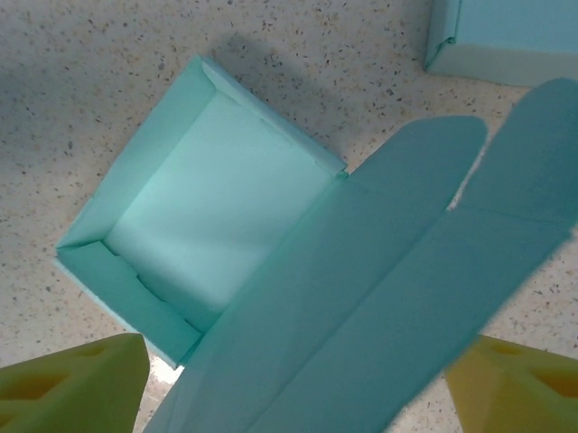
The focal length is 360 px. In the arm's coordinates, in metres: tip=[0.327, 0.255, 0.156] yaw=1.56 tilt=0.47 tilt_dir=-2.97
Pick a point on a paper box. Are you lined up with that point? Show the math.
Paper box: at (520, 42)
Spot straight below the gripper: (314, 273)
Gap right in the image ≈ 0.109 m
Gap up in the image ≈ 0.125 m
Image right, in the arm's axes = (cos(yaw), sin(yaw)) = (cos(1.56), sin(1.56)) = (0.011, 1.000)
Image up, in the arm's axes = (-sin(yaw), cos(yaw)) = (-1.000, 0.011)
Move = gap right × image right + gap up × image up = 0.109 × (0.011, 1.000) + 0.125 × (-1.000, 0.011) = (-0.124, 0.110) m
Target = tip + move = (0.327, 0.255) + (-0.124, 0.110) = (0.203, 0.365) m
Length of the move = √((-0.124)² + 0.110²) = 0.166 m
Lined up (within 0.02 m)? 0.166 ≥ 0.02, so no
